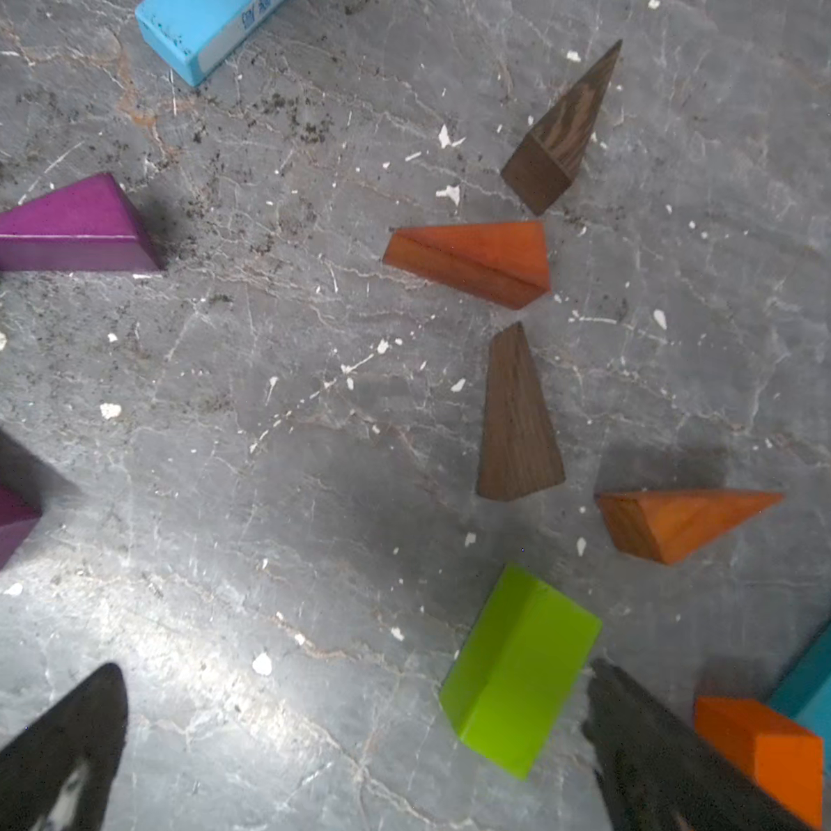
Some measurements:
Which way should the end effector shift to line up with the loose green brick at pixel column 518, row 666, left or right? right
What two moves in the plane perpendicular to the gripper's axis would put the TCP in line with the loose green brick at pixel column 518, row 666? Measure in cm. right 5.4; down 6.3
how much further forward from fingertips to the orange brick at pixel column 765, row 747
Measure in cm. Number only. 4.7
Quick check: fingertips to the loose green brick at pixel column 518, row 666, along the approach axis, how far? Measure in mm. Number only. 52
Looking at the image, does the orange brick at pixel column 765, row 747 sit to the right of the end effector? Yes
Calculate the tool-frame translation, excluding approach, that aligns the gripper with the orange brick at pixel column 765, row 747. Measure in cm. right 15.2; down 9.7
